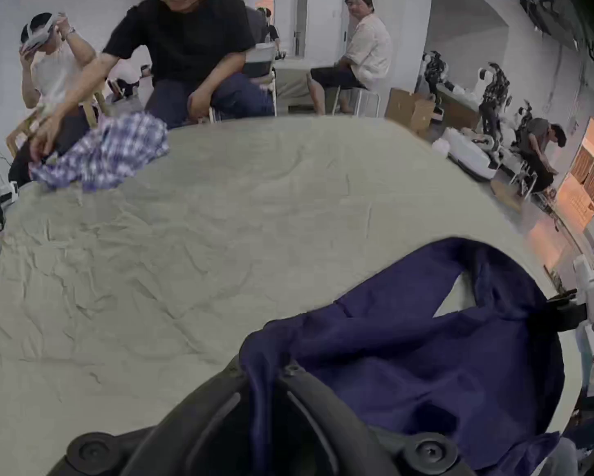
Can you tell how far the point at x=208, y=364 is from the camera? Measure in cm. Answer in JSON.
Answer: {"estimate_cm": 21.9}
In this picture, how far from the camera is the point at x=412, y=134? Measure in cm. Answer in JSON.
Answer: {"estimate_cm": 82.6}
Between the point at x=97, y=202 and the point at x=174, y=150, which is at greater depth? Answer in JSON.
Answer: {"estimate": "point at x=174, y=150"}
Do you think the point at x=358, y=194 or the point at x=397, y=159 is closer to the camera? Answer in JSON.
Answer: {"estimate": "point at x=358, y=194"}
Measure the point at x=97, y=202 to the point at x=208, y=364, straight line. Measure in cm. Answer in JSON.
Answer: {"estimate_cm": 44.4}
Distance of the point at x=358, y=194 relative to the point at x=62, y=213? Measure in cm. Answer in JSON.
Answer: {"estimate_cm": 67.6}
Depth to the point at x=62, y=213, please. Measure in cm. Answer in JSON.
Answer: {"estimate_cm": 35.2}
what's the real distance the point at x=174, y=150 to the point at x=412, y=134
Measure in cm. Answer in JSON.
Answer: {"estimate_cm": 86.4}
